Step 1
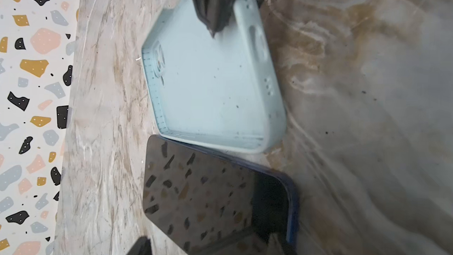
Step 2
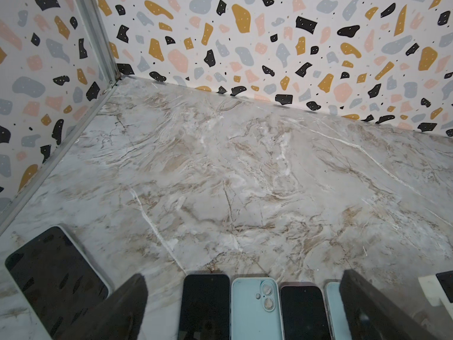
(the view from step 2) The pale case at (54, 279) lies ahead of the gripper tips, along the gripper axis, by 130 millimeters.
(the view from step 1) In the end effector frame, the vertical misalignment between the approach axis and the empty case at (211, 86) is 44 millimeters up.
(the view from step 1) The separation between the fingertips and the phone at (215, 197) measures 63 millimeters.
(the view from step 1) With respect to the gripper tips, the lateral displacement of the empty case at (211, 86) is 3 millimeters right.
